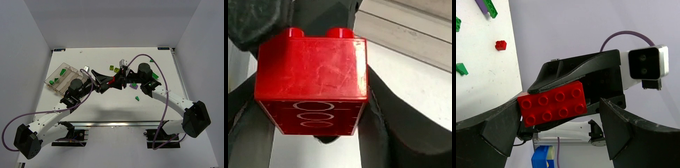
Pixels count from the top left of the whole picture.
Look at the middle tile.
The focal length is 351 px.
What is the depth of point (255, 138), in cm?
10.3
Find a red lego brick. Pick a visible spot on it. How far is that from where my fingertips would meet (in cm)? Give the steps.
Where the fingertips would meet: at (317, 71), depth: about 14.9 cm
Red lego brick: at (311, 81), depth: about 9.7 cm
Ahead = object depth - fingertip depth = 9.7 - 14.9 = -5.2 cm
Right of the fingertips: about 0.0 cm
Down from the fingertips: about -0.3 cm
Distance = sqrt(ahead^2 + right^2 + down^2) = sqrt((-5.2)^2 + 0.0^2 + (-0.3)^2) = 5.2 cm
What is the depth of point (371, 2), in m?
0.525
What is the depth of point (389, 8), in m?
0.514
